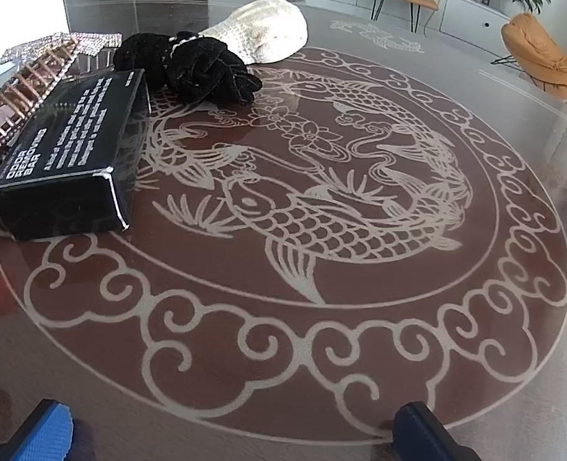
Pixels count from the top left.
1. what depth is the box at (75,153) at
~13.7 centimetres
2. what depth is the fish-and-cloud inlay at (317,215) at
~17.6 centimetres
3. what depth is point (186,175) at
~18.8 centimetres
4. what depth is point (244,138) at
~21.4 centimetres
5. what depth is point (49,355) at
~11.4 centimetres
